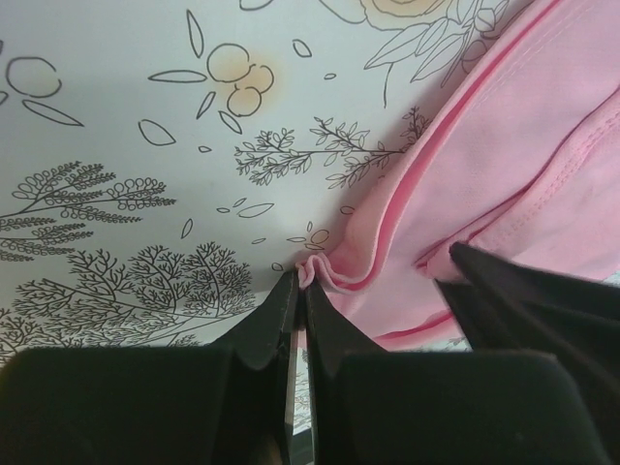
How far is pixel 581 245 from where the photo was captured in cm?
20.9

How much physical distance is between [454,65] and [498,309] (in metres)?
0.093

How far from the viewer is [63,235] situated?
94 mm

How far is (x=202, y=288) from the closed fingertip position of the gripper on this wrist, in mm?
38

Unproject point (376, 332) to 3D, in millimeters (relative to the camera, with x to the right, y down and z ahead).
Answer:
(41, 54, 210)

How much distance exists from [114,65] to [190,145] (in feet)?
0.078

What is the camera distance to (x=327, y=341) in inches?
3.21

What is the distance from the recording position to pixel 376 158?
12.2cm

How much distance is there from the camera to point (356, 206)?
136 millimetres

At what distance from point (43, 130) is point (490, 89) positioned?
124 mm

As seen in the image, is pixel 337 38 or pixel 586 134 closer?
pixel 337 38

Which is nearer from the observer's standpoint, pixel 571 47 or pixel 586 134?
pixel 571 47

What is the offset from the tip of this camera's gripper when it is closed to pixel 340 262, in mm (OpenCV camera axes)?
(17, -8, 2)

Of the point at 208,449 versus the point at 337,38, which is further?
the point at 337,38

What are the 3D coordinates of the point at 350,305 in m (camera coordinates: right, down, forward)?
(0.022, 0.033, 0.179)

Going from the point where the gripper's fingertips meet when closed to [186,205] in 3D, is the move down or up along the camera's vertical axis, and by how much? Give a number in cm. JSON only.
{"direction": "up", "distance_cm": 2.6}

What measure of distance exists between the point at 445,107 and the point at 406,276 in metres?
0.089

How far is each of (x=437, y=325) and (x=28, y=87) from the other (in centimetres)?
21.8

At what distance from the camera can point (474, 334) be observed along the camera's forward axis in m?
0.155

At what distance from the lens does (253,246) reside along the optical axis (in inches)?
5.01

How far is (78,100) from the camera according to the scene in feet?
0.245

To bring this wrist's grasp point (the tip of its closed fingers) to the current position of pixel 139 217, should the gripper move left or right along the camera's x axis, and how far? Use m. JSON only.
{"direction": "left", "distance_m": 0.042}

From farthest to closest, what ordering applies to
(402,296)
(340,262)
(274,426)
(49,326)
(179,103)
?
(402,296), (340,262), (49,326), (179,103), (274,426)

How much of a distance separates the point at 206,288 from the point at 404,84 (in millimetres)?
90

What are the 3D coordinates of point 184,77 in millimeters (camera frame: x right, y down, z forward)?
(-25, -34, 80)

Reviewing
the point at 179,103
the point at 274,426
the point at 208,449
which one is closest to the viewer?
the point at 208,449

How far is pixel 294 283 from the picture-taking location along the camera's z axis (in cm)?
12.9
